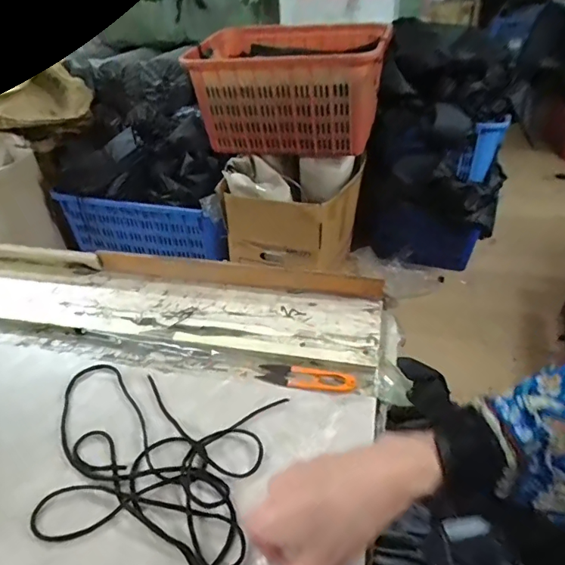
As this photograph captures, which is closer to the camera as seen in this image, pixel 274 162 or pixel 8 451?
pixel 8 451

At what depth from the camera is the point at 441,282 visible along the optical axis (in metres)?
1.70

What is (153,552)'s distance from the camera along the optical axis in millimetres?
362

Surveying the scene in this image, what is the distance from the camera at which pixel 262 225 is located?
4.615 feet

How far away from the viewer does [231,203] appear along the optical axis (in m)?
1.40

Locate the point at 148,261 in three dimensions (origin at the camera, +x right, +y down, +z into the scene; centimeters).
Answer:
(-17.5, -2.8, 62.4)

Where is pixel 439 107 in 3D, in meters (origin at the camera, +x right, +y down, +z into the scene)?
(0.462, -0.513, 1.396)

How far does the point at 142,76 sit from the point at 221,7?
1.244ft

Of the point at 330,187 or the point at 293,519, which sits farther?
the point at 330,187

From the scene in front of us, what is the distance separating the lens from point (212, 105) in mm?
1415

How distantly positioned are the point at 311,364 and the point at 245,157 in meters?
1.11

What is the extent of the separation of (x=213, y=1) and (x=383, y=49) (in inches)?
31.45

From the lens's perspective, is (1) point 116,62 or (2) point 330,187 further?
(1) point 116,62

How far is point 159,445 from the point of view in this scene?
0.44 metres

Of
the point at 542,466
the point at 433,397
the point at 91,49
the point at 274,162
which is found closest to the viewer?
the point at 542,466

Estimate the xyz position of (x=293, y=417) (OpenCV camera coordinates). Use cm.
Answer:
(1.1, 12.9, 45.7)

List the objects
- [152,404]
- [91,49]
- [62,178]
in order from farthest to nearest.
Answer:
[91,49] → [62,178] → [152,404]

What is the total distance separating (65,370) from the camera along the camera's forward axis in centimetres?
51.3

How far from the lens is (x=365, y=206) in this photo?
1.74m

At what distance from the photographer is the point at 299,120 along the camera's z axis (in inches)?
53.80

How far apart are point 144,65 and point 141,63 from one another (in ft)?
0.06

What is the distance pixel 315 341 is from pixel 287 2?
1563mm

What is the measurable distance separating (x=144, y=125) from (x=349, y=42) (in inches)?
31.15
